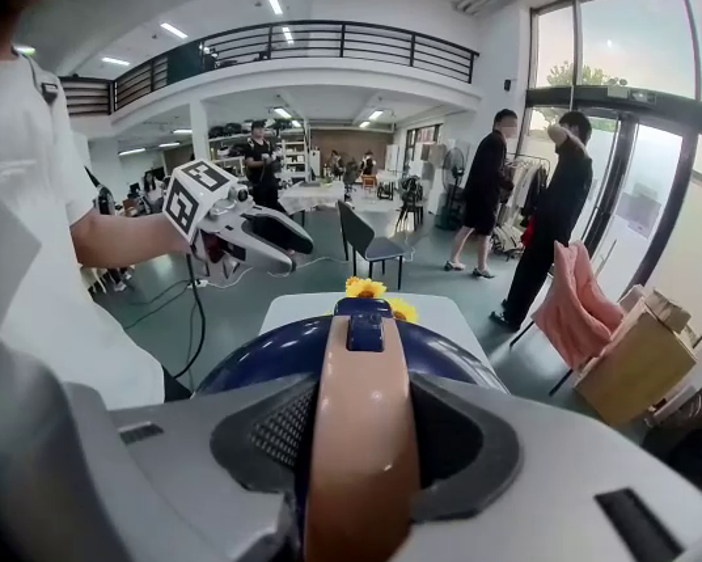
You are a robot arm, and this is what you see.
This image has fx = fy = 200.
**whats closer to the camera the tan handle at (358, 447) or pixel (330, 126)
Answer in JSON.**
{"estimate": "tan handle at (358, 447)"}

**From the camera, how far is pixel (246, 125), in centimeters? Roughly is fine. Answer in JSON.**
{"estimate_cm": 293}

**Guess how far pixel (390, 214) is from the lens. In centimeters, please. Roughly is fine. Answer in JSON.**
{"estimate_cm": 418}

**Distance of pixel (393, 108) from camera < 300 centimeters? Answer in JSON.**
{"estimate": false}

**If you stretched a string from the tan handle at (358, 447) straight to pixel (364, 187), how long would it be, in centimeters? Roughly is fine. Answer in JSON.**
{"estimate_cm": 603}

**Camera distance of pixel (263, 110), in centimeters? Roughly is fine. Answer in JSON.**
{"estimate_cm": 400}

